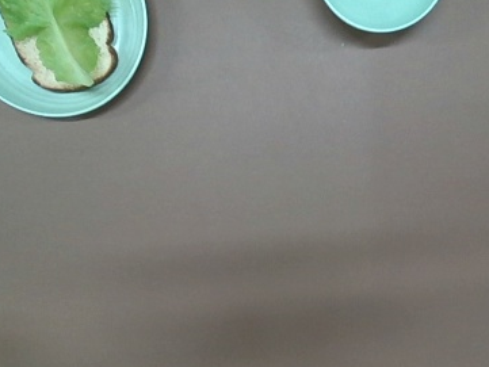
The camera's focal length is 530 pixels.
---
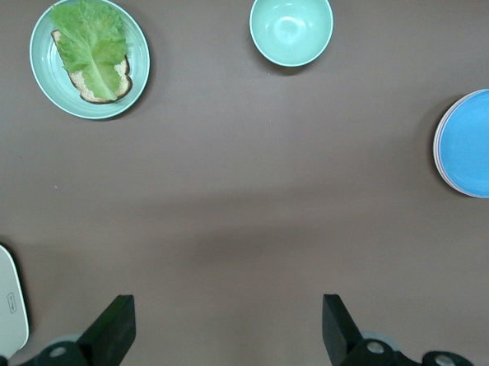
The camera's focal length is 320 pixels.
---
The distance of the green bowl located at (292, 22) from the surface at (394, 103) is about 235 millimetres.
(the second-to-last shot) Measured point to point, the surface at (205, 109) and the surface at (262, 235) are 154 millimetres apart.
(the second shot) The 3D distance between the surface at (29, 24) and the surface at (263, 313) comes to 685 millimetres.
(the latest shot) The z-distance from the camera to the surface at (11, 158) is 589 millimetres.
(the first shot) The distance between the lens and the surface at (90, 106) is 585 millimetres.
